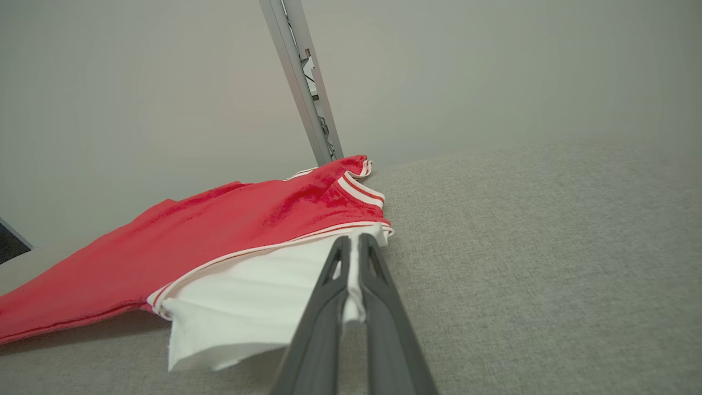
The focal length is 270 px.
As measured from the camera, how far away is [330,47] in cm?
52.4

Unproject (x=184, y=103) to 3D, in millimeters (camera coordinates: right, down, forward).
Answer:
(-362, -250, 581)

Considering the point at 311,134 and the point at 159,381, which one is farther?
the point at 311,134

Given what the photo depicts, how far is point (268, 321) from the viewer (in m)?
0.13

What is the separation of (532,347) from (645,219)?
146 mm

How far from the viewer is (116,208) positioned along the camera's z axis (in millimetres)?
734

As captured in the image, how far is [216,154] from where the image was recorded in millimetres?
645

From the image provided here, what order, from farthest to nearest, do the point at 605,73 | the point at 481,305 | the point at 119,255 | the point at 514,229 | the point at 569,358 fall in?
the point at 605,73, the point at 119,255, the point at 514,229, the point at 481,305, the point at 569,358

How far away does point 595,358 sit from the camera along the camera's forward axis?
124 millimetres

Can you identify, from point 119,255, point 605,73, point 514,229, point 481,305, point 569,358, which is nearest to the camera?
point 569,358

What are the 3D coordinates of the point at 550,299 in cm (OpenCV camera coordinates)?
(11.5, 4.7, 15.1)

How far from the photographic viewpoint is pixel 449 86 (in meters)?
0.55

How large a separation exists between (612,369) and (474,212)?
0.442 ft

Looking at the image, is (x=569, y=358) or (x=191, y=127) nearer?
(x=569, y=358)

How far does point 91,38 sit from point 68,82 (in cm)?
11.9

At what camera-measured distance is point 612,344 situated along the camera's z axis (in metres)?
0.13

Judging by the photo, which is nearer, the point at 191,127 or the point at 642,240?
the point at 642,240

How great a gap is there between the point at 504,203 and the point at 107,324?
344mm

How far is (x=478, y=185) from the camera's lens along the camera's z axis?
0.26m

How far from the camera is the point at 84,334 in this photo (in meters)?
0.21

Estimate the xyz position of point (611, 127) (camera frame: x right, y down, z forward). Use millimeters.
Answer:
(582, -204, 577)

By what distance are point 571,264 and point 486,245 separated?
0.05 meters

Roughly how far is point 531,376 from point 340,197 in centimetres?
20.0
